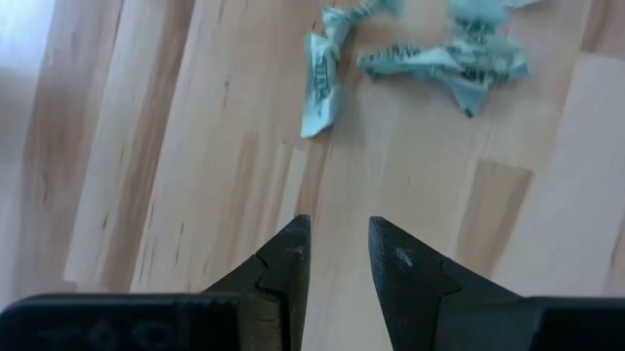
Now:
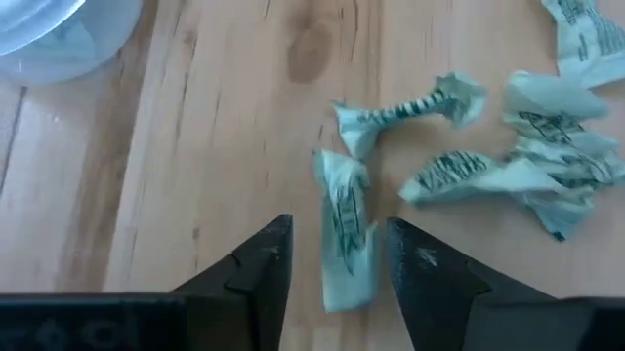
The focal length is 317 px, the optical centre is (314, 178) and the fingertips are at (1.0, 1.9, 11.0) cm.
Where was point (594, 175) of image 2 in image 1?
[494, 65]
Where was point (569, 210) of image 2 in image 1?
[471, 89]
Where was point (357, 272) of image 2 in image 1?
[323, 113]
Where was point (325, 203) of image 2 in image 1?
[309, 69]
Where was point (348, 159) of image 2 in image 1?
[326, 40]
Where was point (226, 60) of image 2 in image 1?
out of view
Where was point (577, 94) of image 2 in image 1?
[488, 5]
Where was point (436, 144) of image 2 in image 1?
[391, 39]
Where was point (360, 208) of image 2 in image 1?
[330, 72]
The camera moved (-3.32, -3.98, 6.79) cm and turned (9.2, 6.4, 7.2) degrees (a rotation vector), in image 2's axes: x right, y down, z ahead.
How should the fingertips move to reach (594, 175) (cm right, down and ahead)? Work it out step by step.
In image 1: (494, 65)
Lens distortion: small
With the camera's turn undone = (494, 65) rotated by (-9.2, -6.4, -7.2) degrees = (432, 107)
Disparity in x = 432 - 594 = -162 px
Pixels from centre = 432 - 314 = 118 px
Depth = (focal length × move right - pixels from centre × move ahead) / disparity = (317 × (-3.32) - 118 × 6.79) / (-162) = (-1052.44 - 801.22) / (-162) = -1853.66 / (-162) = 11.4 cm
Right of the camera = (x - centre x) × depth / focal length = (594 - 314) × 11.4 / 317 = 10.1 cm
Down from the camera = (y - centre y) × depth / focal length = (175 - 178) × 11.4 / 317 = -0.1 cm
From the fingertips = (right, down, depth) - fingertips = (10.1, -0.1, 11.4) - (1.0, 1.9, 11.0) = (9.1, -2.0, 0.4) cm
Between the fingers? no
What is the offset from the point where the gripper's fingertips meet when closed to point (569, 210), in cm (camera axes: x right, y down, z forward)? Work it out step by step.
In image 1: (471, 89)
Lens distortion: small
With the camera's turn undone = (471, 89) rotated by (-9.2, -6.4, -7.2) degrees = (416, 129)
Disparity in x = 416 - 569 = -153 px
Pixels from centre = 416 - 314 = 102 px
Depth = (focal length × move right - pixels from centre × move ahead) / disparity = (317 × (-3.32) - 102 × 6.79) / (-153) = (-1052.44 - 692.58) / (-153) = -1745.02 / (-153) = 11.4 cm
Right of the camera = (x - centre x) × depth / focal length = (569 - 314) × 11.4 / 317 = 9.2 cm
Down from the camera = (y - centre y) × depth / focal length = (210 - 178) × 11.4 / 317 = 1.2 cm
From the fingertips = (right, down, depth) - fingertips = (9.2, 1.2, 11.4) - (1.0, 1.9, 11.0) = (8.2, -0.7, 0.4) cm
Between the fingers? no
